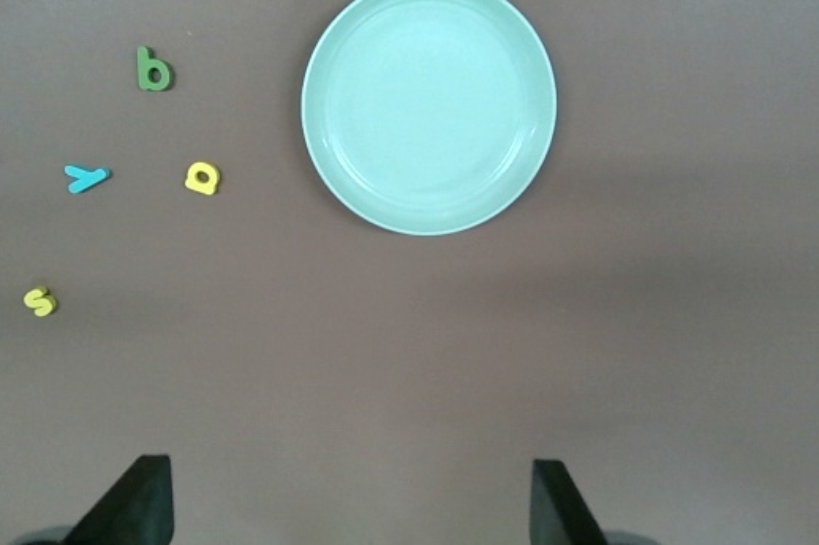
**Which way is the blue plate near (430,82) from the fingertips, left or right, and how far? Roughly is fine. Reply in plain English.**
The left/right displacement of the blue plate near (430,82) relative to the tool tip is 4 centimetres right.

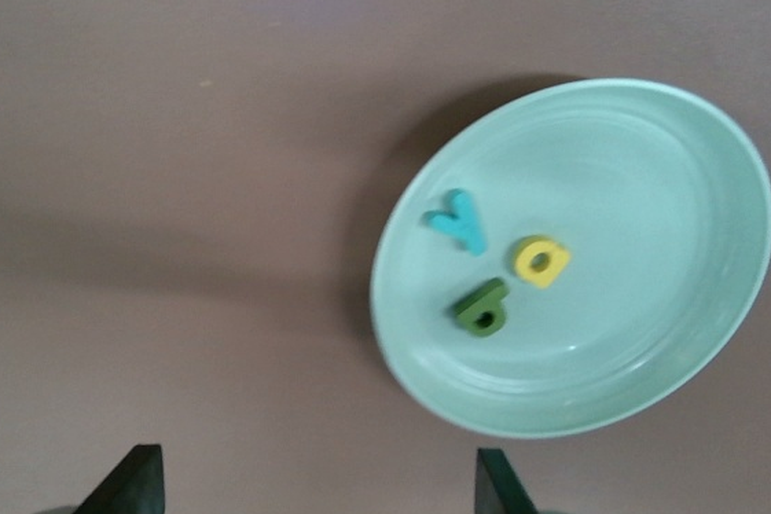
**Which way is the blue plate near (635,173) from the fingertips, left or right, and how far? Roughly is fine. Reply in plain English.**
The left/right displacement of the blue plate near (635,173) relative to the tool tip is 15 centimetres right.

